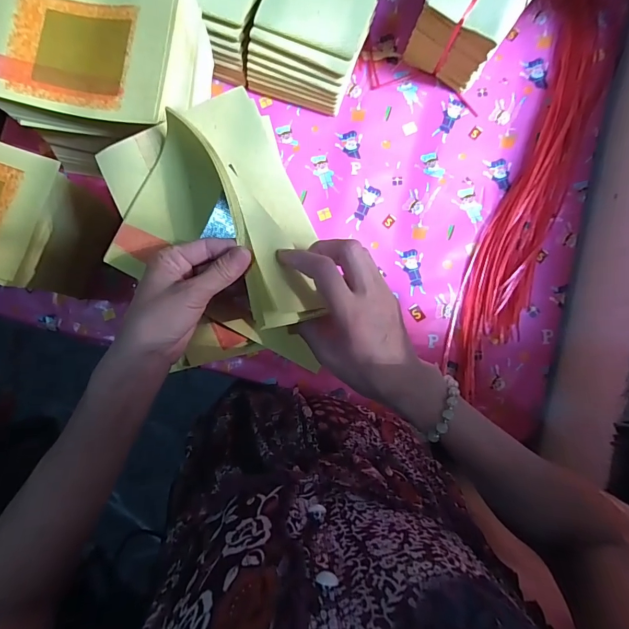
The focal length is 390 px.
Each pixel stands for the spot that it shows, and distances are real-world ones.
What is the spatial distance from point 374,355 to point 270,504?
0.132 metres

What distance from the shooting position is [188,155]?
35.0cm

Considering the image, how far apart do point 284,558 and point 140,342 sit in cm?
16.7

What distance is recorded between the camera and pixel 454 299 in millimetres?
644

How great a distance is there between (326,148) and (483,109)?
0.270 m

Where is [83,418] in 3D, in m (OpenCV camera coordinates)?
(-0.173, 0.077, 0.278)

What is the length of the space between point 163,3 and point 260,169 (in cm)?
23.8

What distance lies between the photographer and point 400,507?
298 mm

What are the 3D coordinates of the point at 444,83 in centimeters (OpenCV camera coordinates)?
(21.5, -38.9, 64.9)

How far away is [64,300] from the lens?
614 millimetres

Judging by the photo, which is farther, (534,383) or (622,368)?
(534,383)

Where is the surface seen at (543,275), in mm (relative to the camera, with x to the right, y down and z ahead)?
(363, -66, 646)

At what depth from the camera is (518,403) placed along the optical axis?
0.644m

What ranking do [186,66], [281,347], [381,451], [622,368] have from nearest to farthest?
1. [281,347]
2. [381,451]
3. [186,66]
4. [622,368]

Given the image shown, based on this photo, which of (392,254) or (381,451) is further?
(392,254)

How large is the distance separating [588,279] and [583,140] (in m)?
0.231

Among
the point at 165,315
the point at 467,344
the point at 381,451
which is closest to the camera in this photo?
the point at 165,315

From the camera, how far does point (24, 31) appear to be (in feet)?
1.326

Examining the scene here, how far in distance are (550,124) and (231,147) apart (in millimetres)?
548

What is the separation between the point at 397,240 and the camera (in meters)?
0.647

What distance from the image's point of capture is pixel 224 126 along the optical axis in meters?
0.361

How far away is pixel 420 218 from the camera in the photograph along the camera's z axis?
2.130ft

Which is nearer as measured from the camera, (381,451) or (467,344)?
(381,451)
